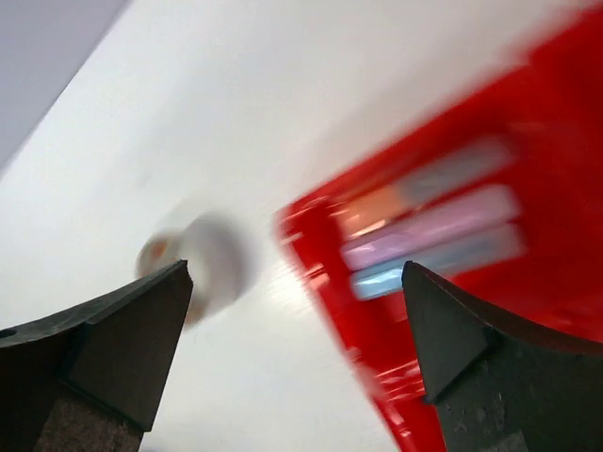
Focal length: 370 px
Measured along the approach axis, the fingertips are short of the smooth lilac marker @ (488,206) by 3.2 inches.
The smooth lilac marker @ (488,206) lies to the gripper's right.
